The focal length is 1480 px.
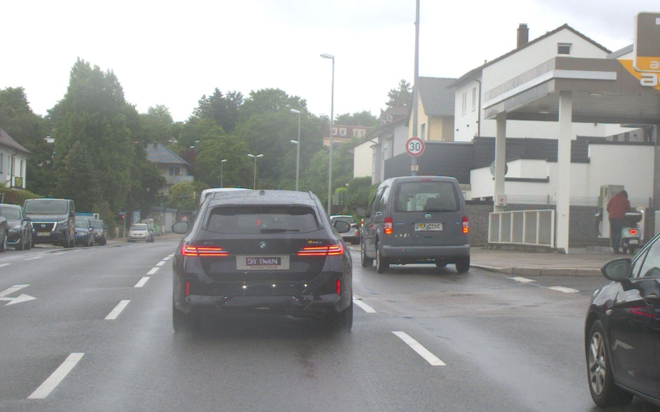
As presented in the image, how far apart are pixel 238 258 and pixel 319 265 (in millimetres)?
790

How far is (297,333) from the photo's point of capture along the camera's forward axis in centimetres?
1435

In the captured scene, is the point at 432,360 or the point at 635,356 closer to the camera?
the point at 635,356

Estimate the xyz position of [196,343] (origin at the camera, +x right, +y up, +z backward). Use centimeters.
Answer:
(-130, -132, -1435)

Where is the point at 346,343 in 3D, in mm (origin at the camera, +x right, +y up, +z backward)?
(156, -1332, -14351)

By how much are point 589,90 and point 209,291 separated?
87.6 feet

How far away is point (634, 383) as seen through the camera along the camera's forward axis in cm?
969

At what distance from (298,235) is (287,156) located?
774mm

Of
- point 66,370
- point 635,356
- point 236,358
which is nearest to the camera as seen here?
point 635,356

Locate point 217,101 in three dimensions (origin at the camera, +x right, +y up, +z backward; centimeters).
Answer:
(-110, 102, -1444)

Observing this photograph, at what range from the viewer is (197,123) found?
47.0ft

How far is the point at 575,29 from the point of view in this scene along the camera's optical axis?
7928 centimetres

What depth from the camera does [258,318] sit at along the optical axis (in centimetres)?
1437

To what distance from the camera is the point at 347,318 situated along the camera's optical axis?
564 inches

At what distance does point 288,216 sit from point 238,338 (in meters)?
1.28

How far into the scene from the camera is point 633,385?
31.9 ft

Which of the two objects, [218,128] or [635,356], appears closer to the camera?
[635,356]

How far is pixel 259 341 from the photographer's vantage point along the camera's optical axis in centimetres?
1445

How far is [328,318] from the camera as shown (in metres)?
14.4

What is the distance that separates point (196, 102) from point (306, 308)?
88.6 inches

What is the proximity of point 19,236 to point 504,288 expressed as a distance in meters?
24.1

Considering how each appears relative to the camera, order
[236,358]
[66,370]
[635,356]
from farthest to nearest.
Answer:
[236,358]
[66,370]
[635,356]

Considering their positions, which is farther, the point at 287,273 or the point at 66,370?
the point at 287,273
